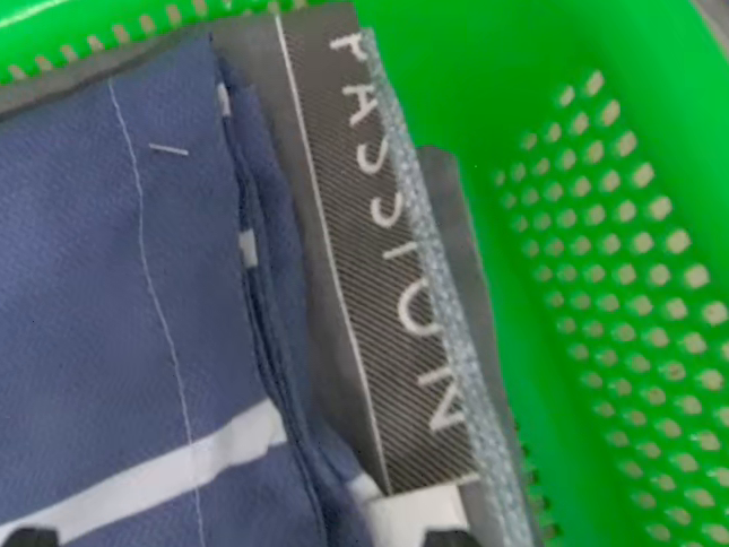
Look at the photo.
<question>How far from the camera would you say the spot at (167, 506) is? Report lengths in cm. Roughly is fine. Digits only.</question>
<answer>16</answer>
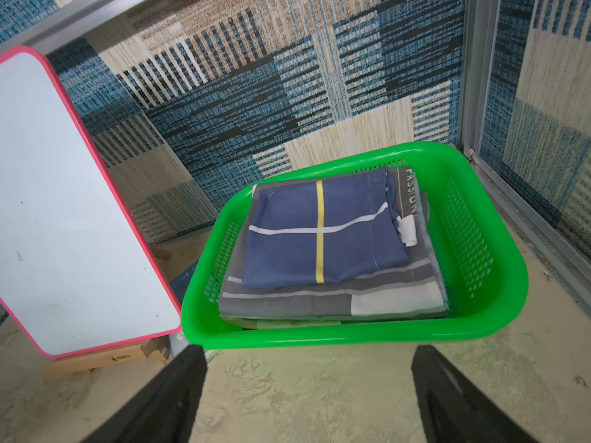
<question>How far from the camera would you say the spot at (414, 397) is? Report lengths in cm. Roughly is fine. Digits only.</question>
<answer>26</answer>
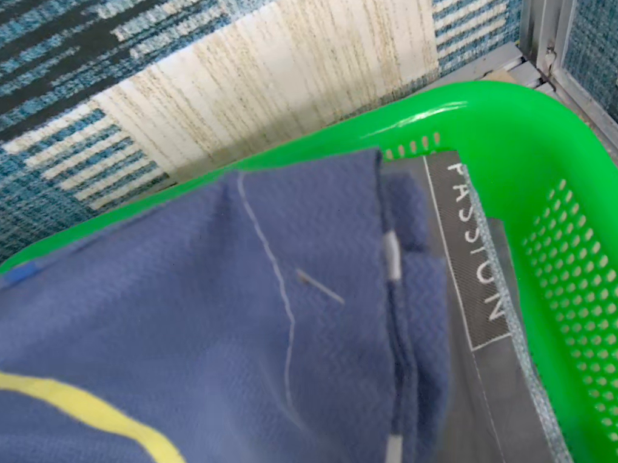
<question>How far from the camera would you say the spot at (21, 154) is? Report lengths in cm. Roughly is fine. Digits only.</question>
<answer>34</answer>
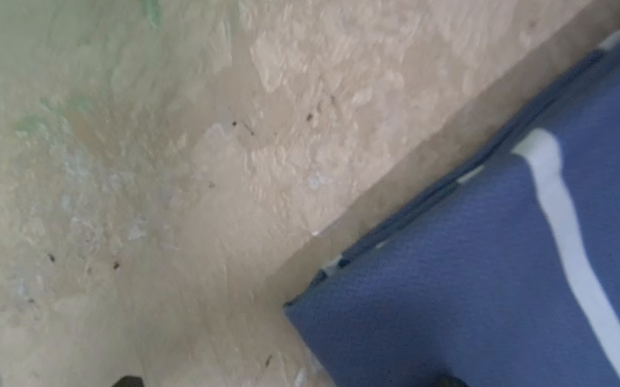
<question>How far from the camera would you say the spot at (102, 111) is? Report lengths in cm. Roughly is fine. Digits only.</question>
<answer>11</answer>
